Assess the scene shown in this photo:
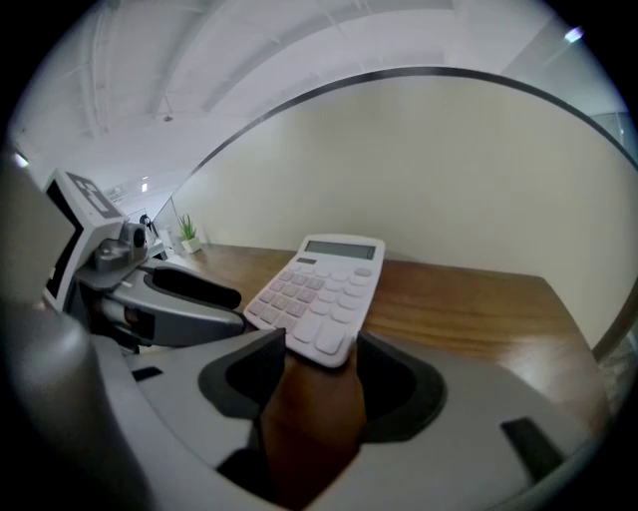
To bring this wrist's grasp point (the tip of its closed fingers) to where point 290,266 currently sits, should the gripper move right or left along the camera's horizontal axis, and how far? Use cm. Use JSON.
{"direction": "left", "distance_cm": 3.2}

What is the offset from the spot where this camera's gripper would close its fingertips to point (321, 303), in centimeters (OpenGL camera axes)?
(0.8, 0.6, -3.4)

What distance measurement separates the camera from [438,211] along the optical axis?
0.16 meters

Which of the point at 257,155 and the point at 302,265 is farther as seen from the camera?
the point at 257,155

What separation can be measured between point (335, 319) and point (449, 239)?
184mm

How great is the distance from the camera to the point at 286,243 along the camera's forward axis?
309 millimetres

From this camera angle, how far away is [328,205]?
0.23 m

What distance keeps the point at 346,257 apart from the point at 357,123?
0.569ft

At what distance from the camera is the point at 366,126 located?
14.9 centimetres

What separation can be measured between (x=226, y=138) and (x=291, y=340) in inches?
15.78

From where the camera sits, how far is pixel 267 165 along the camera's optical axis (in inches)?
9.39

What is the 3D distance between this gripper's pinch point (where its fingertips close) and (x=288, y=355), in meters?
0.04

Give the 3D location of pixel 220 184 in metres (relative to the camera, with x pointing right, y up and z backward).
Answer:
(-0.252, 0.179, -0.320)

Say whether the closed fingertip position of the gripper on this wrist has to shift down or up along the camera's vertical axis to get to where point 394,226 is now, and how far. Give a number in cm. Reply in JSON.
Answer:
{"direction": "up", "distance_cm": 9.3}

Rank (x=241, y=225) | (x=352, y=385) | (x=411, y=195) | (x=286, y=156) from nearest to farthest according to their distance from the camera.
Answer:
(x=352, y=385)
(x=411, y=195)
(x=286, y=156)
(x=241, y=225)

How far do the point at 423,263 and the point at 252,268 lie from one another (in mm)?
287

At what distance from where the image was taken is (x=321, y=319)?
12.6cm

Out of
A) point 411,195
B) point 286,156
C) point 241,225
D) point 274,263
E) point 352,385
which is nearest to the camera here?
point 352,385

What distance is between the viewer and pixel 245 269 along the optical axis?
265mm

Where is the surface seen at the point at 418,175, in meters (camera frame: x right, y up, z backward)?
(0.119, 0.097, -0.152)

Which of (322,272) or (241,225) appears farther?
(241,225)

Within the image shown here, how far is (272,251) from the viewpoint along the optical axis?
32.7 cm

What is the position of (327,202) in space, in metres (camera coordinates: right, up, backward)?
(0.011, 0.082, -0.225)

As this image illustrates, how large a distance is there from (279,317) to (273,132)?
27.5 centimetres

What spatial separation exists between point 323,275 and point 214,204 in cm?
40.5

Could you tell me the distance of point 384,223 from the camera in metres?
0.20

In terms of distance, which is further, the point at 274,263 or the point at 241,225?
the point at 241,225
